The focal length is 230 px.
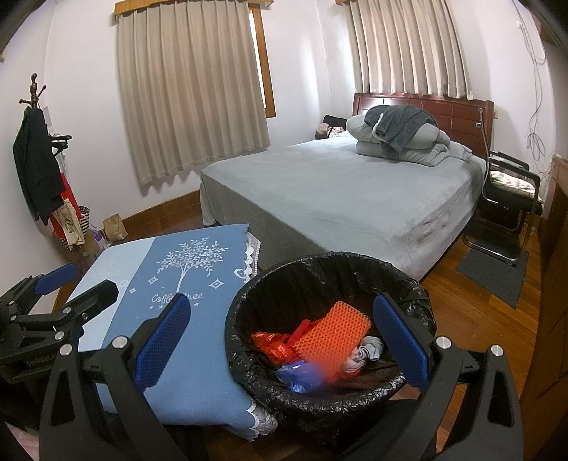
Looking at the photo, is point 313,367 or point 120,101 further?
point 120,101

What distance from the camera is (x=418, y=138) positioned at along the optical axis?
45.52 inches

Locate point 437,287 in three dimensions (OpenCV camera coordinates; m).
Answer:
(0.774, 0.282, 0.907)

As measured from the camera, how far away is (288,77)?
2.375m

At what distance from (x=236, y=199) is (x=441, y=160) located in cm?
142.4

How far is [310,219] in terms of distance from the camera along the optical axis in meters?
0.763

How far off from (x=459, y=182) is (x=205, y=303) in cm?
134.6

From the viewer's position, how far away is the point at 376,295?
1.355ft

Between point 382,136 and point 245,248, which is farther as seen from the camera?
point 382,136

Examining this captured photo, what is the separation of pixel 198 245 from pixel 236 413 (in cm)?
46.5

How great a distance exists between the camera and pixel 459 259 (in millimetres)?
1036

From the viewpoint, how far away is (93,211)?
1689 mm

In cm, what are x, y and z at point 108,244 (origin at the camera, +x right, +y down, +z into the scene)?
(-178.4, 13.0, 176.4)

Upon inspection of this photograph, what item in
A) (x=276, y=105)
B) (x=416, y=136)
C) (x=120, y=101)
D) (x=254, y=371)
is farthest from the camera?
(x=276, y=105)

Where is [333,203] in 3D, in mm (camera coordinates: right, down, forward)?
(184, -100, 812)

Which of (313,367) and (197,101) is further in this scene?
(197,101)

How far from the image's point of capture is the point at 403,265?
66.2 cm

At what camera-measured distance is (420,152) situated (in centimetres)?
120.1

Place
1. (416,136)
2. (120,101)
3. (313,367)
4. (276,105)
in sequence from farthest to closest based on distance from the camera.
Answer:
(276,105) > (120,101) > (416,136) > (313,367)

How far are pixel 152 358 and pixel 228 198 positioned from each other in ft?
4.399

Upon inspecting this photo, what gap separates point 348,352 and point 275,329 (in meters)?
0.157

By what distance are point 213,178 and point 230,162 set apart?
0.255 meters

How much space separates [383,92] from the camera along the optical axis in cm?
202.7
